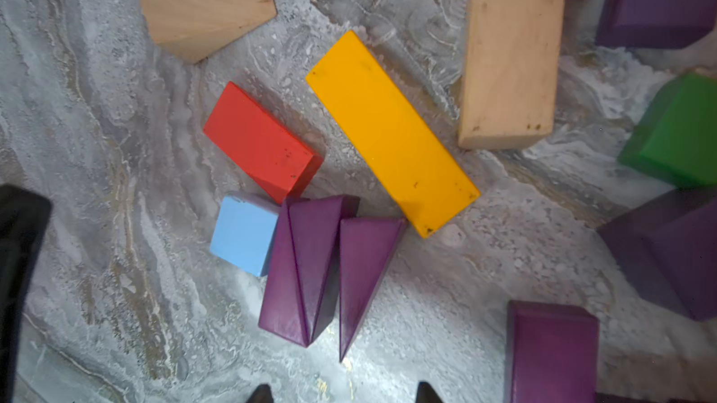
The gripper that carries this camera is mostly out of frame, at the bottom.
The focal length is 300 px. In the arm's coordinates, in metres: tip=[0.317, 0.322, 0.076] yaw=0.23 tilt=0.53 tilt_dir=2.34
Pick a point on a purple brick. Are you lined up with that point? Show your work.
Purple brick: at (553, 333)
Where the gripper would land: (375, 332)
Error right in the image ≈ 0.073 m
Error up in the image ≈ 0.012 m
Image right, in the arm's axes = (cos(yaw), sin(yaw)) = (cos(0.23), sin(0.23)) = (0.974, 0.228)
Image up, in the arm's axes = (-sin(yaw), cos(yaw)) = (-0.228, 0.974)
Move = error right × image right + error up × image up = 0.073 × (0.974, 0.228) + 0.012 × (-0.228, 0.974) = (0.068, 0.028) m
Goal = tip + move = (0.317, 0.322) + (0.068, 0.028) = (0.385, 0.350) m
Distance to move = √(0.068² + 0.028²) = 0.074 m
Lined up (within 0.02 m)? 0.074 ≥ 0.02, so no
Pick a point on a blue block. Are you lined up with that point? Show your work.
Blue block: at (244, 232)
Where the gripper would land: (375, 332)
Error right in the image ≈ -0.057 m
Error up in the image ≈ 0.047 m
Image right, in the arm's axes = (cos(yaw), sin(yaw)) = (cos(0.23), sin(0.23)) = (0.974, 0.228)
Image up, in the arm's axes = (-sin(yaw), cos(yaw)) = (-0.228, 0.974)
Move = error right × image right + error up × image up = -0.057 × (0.974, 0.228) + 0.047 × (-0.228, 0.974) = (-0.066, 0.033) m
Goal = tip + move = (0.317, 0.322) + (-0.066, 0.033) = (0.251, 0.355) m
Distance to move = √((-0.066)² + 0.033²) = 0.074 m
Lined up (within 0.02 m)? 0.074 ≥ 0.02, so no
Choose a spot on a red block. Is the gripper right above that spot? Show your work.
Red block: at (249, 135)
Where the gripper would land: (375, 332)
Error right in the image ≈ -0.063 m
Error up in the image ≈ 0.093 m
Image right, in the arm's axes = (cos(yaw), sin(yaw)) = (cos(0.23), sin(0.23)) = (0.974, 0.228)
Image up, in the arm's axes = (-sin(yaw), cos(yaw)) = (-0.228, 0.974)
Move = error right × image right + error up × image up = -0.063 × (0.974, 0.228) + 0.093 × (-0.228, 0.974) = (-0.083, 0.076) m
Goal = tip + move = (0.317, 0.322) + (-0.083, 0.076) = (0.234, 0.398) m
Distance to move = √((-0.083)² + 0.076²) = 0.113 m
Lined up (within 0.02 m)? 0.113 ≥ 0.02, so no
